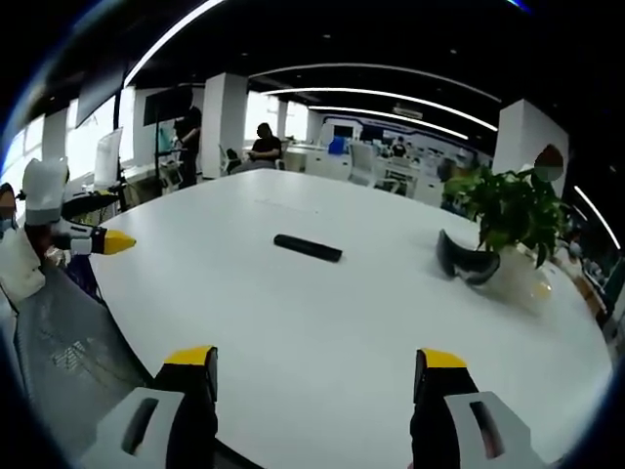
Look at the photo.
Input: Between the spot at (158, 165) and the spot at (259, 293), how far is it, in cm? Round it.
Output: I'd say 200 cm.
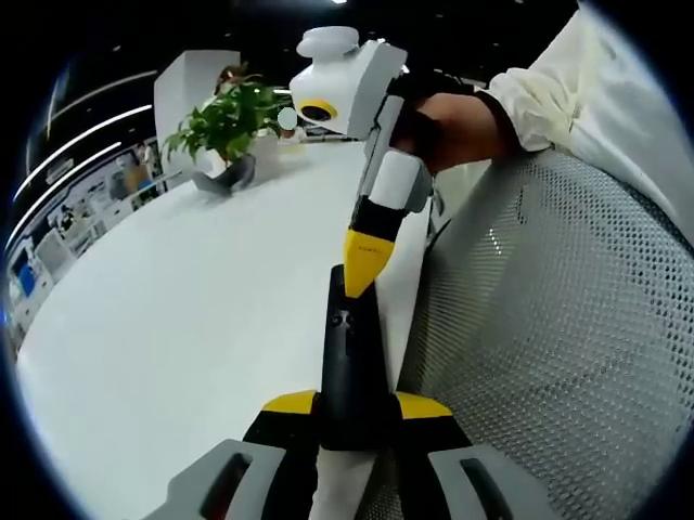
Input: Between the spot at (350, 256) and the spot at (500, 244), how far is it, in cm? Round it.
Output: I'd say 10 cm.
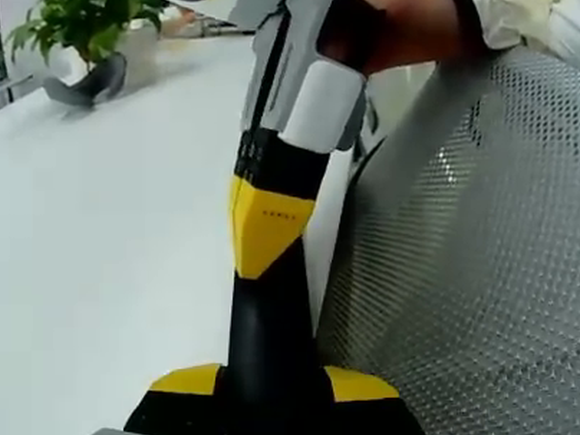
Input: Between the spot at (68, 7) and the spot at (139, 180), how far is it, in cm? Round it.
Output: I'd say 51 cm.
